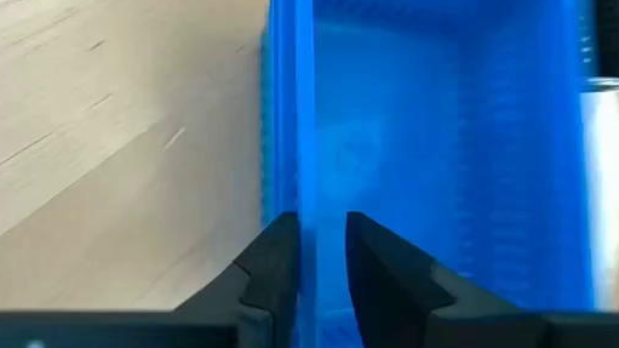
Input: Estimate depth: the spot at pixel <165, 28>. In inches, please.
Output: 5.8 in or so.
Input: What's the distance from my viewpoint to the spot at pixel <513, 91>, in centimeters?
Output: Roughly 18.1 cm from the viewpoint.
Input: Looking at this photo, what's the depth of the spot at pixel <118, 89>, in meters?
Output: Approximately 0.137 m.
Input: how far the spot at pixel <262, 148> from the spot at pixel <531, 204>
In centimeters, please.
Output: roughly 11.8 cm
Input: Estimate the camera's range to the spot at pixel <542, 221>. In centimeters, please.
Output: It's 16.9 cm away.
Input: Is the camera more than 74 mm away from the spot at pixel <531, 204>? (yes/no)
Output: Yes
